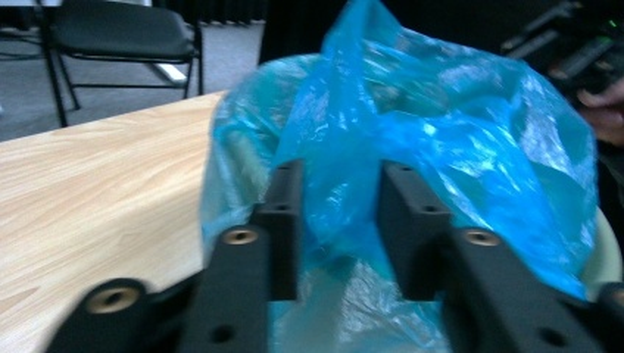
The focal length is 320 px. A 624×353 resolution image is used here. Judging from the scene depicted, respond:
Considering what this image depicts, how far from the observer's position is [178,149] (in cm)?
41.6

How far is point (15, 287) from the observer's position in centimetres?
25.1

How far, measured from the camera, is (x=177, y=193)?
14.27 inches

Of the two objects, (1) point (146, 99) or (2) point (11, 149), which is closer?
(2) point (11, 149)

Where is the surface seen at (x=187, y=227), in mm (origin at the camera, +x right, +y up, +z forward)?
(-130, -53, 332)

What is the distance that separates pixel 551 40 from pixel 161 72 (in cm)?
174.2

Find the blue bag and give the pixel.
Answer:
(339, 193)

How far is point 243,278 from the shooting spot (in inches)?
2.27

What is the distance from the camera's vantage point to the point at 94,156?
0.370 meters

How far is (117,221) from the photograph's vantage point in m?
0.315

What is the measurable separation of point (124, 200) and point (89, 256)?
0.229 feet

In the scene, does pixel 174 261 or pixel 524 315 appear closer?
pixel 524 315

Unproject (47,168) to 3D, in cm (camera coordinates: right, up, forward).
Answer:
(-28.4, 0.9, 34.0)

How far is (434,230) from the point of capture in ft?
0.250

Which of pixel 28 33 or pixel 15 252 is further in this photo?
pixel 28 33

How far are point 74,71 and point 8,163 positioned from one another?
145.5cm

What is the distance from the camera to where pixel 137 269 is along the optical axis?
0.286m

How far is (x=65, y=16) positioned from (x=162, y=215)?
1011 millimetres
